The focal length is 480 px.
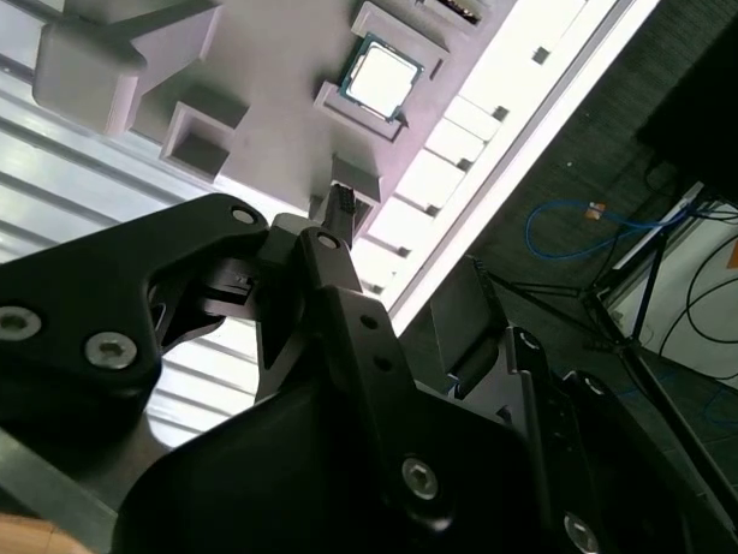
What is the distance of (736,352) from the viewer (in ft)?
4.777

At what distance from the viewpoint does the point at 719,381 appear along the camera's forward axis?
5.015 feet

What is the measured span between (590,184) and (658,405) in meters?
0.583

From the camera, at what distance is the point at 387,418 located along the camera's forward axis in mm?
71

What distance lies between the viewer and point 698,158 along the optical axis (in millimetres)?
1028

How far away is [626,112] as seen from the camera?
1160mm

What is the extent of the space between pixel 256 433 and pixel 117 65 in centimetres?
13.9

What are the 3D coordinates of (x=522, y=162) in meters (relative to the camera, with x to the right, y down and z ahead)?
(0.105, -0.079, 0.327)

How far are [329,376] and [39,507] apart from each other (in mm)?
44

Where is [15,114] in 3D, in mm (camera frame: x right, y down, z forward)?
(-227, -104, 299)

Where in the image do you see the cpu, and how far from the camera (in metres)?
(380,77), 0.274 metres

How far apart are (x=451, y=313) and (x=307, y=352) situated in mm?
65

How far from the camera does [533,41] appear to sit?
0.283 meters

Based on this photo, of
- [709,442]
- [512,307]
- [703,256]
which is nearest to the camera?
[703,256]

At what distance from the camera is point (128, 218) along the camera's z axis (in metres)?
0.344

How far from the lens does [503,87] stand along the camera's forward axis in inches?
11.75

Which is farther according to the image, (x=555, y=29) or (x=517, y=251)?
(x=517, y=251)

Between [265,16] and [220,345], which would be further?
[220,345]
